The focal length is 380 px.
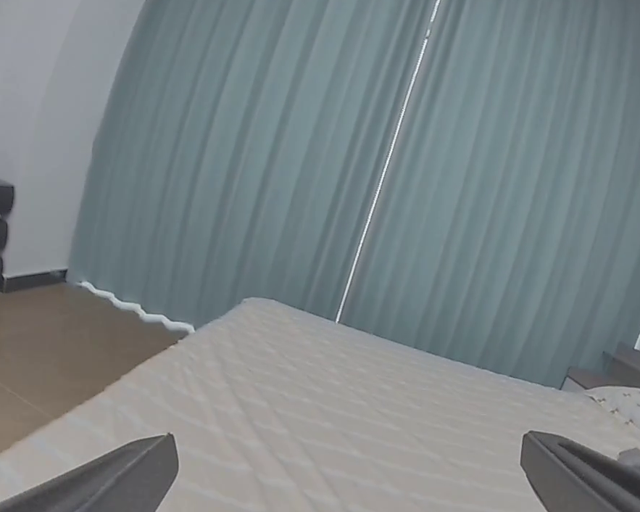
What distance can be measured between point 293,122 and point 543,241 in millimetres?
1420

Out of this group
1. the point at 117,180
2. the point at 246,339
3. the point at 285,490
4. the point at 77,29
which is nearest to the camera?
the point at 285,490

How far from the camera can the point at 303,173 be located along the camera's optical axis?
187.5 centimetres

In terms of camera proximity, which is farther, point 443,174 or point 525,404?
point 443,174

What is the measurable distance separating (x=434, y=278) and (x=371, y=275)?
1.050 ft

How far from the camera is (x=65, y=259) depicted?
80.46 inches

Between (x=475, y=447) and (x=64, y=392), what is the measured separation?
4.361ft

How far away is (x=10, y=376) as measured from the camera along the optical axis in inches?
43.17

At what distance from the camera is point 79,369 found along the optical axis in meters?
1.335

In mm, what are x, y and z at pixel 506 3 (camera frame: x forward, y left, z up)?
(1640, -984, 1367)

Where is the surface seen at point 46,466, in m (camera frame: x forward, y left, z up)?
(0.398, 0.366, -0.276)

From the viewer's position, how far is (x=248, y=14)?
1.827 metres

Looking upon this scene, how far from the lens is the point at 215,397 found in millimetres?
747

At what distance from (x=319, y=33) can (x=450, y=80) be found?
720 millimetres

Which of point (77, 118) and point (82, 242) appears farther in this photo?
point (82, 242)

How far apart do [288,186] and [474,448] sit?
1.459 m

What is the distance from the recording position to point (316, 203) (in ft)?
6.169

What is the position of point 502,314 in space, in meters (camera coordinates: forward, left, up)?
(1.800, -0.940, -0.304)

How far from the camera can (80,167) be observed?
1.935 metres

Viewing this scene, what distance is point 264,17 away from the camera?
5.967 feet

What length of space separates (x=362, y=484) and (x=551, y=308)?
163.3 cm

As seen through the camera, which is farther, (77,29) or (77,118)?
(77,118)

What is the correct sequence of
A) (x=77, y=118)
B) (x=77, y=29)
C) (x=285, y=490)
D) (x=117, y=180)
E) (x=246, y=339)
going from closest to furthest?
(x=285, y=490) → (x=246, y=339) → (x=77, y=29) → (x=77, y=118) → (x=117, y=180)
